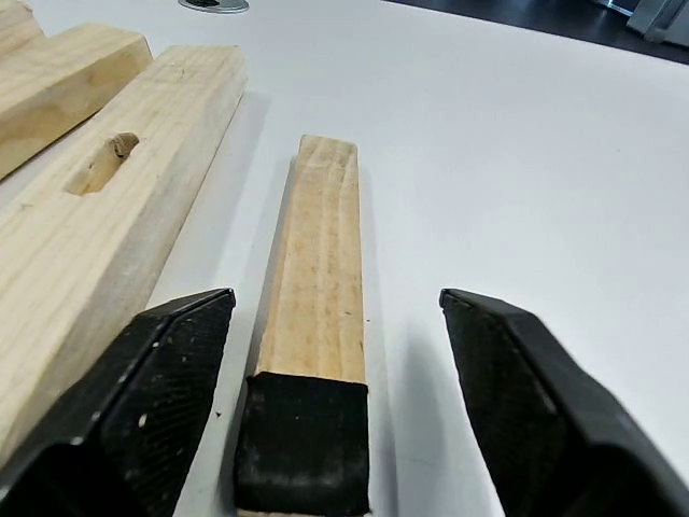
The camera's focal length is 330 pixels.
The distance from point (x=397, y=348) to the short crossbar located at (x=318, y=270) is 3.8 centimetres.
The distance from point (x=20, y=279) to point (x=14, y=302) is 0.7 centimetres.
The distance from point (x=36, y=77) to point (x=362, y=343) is 18.1 centimetres.
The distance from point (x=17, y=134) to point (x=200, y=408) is 14.0 centimetres.
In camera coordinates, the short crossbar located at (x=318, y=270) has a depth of 10.6 centimetres.
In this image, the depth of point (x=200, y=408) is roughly 7.9 centimetres.
